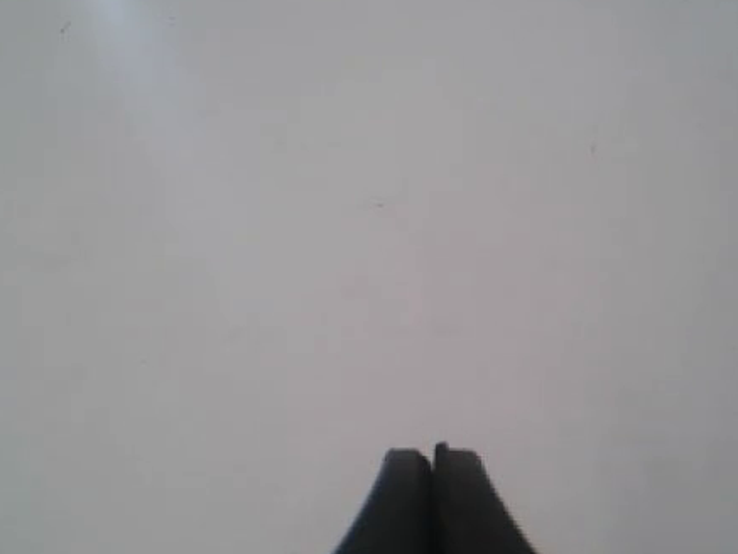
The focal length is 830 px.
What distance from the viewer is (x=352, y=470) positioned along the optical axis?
0.243 metres

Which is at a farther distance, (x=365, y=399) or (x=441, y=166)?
(x=441, y=166)

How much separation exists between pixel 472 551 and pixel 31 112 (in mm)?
369

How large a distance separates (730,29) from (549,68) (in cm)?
8.1

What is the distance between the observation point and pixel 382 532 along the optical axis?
91 mm

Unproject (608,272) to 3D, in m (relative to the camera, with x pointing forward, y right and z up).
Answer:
(0.277, 0.081, 0.001)

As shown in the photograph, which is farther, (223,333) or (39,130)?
(39,130)

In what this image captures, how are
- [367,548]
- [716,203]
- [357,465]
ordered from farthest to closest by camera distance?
[716,203] → [357,465] → [367,548]

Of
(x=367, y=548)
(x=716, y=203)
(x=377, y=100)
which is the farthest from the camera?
(x=377, y=100)

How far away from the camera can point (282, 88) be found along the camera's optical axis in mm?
384

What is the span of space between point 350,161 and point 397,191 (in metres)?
0.029

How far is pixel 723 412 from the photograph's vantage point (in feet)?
0.769

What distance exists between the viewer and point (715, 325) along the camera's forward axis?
10.04 inches

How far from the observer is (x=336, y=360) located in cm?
27.1

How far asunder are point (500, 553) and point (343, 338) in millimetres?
191

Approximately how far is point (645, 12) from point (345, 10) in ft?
0.481

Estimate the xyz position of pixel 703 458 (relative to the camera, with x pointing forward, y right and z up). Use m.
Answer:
(0.226, 0.093, -0.050)

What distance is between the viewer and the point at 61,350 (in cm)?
29.3

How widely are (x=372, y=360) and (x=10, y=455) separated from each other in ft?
0.378

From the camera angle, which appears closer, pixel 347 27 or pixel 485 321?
pixel 485 321

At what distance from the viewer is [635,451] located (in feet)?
0.757

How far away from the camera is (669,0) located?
0.384 m

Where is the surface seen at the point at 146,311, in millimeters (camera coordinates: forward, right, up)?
(299, -78, -12)
